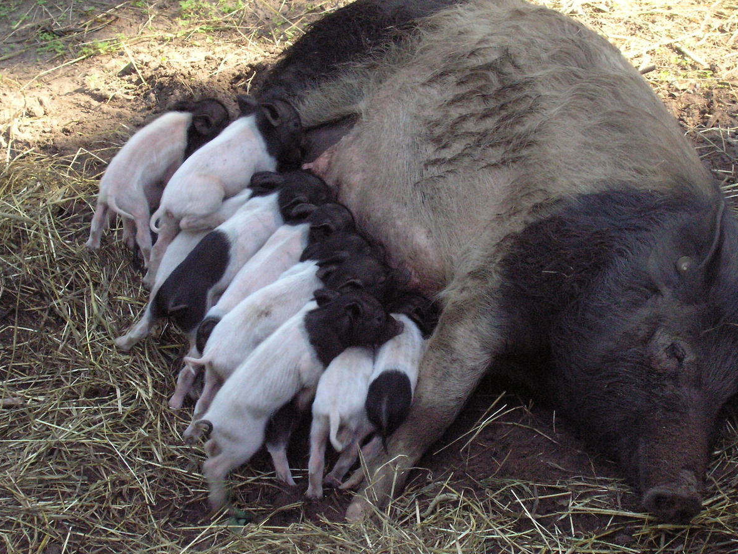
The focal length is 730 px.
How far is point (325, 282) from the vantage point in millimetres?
2991

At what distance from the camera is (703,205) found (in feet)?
9.27

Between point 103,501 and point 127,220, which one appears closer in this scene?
point 103,501

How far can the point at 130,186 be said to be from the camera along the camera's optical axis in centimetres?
332

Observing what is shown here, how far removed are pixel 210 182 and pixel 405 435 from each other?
137 cm

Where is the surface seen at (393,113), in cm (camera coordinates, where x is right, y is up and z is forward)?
(12, 79, 351)

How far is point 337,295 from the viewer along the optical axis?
2858 mm

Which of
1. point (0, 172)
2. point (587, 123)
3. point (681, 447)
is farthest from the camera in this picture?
point (0, 172)

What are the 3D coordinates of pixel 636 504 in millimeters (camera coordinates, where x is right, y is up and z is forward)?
(946, -805, 2616)

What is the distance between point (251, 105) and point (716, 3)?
3304mm

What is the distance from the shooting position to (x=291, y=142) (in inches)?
138

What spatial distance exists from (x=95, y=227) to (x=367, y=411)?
5.29 ft

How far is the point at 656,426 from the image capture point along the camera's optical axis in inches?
97.8

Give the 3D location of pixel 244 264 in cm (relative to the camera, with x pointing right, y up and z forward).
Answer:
(-54, 5, 313)

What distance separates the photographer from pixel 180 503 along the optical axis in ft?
8.88

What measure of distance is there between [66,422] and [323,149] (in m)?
1.79

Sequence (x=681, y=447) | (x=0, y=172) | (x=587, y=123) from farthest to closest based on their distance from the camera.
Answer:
(x=0, y=172) > (x=587, y=123) > (x=681, y=447)

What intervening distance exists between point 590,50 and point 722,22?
1.91 metres

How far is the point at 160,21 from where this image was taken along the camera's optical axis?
4.69 m

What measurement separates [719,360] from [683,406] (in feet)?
0.73

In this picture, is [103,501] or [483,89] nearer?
[103,501]

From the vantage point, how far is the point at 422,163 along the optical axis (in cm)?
330

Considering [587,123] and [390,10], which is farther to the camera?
[390,10]
